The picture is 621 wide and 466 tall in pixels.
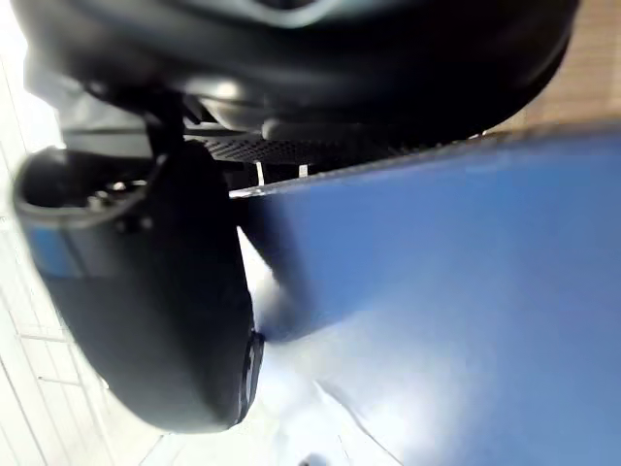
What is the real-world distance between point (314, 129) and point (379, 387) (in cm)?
5.6

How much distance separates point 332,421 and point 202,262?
0.058m

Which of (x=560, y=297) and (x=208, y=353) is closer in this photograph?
(x=560, y=297)

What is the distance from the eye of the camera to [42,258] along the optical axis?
4.2cm

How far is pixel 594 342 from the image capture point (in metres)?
0.037

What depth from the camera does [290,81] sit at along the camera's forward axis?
0.048 m

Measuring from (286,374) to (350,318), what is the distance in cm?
4.1

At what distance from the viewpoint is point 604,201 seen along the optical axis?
3.2 centimetres

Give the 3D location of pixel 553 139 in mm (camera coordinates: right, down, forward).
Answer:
(27, -11, 33)

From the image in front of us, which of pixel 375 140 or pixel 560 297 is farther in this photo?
pixel 375 140

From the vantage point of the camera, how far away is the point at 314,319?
68mm

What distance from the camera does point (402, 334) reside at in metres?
0.053

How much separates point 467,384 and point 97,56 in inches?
2.95

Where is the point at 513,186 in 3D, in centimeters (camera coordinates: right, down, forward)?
(2.3, -0.5, 3.4)

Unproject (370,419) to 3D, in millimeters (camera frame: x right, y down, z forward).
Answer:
(13, 44, 69)

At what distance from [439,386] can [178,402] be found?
0.053m

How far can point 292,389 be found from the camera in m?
0.090

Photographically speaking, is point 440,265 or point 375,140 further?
point 375,140

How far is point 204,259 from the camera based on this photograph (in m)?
0.056

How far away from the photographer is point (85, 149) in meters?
0.048

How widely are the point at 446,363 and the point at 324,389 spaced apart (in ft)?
0.130
